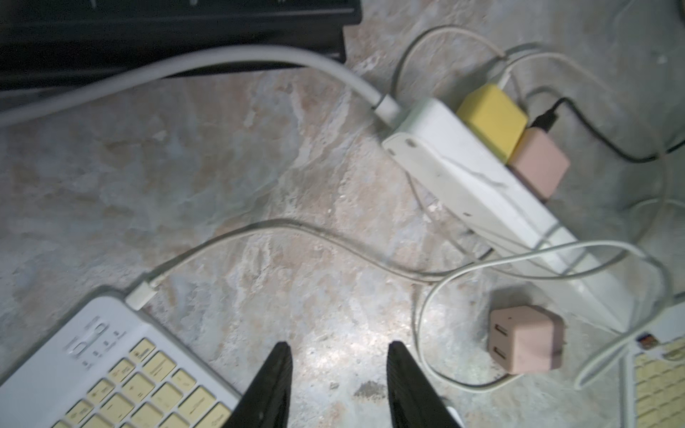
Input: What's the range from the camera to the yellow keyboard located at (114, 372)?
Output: Depth: 6.1 in.
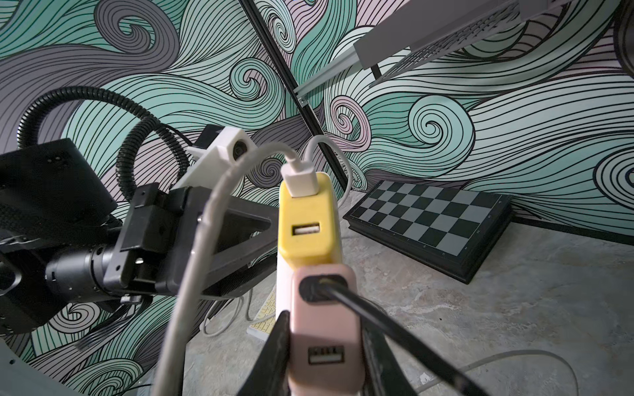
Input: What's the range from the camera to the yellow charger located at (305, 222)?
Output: Depth: 3.9 in.
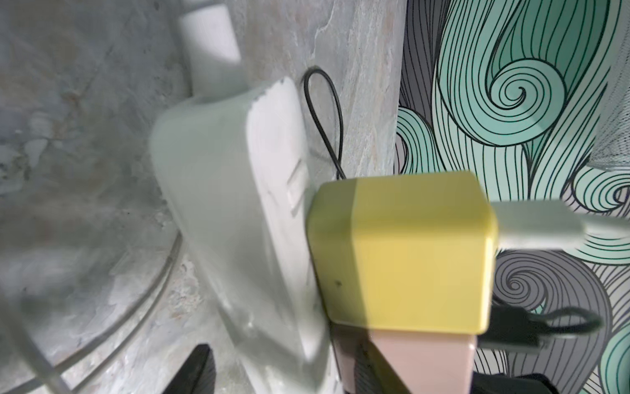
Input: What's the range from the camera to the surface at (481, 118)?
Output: Depth: 22.2 in.
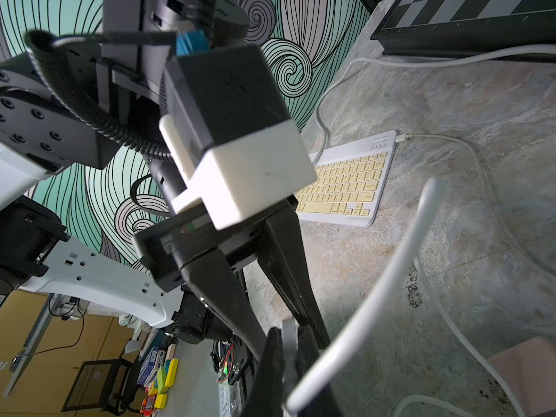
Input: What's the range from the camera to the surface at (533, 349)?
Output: Depth: 6.2 in.
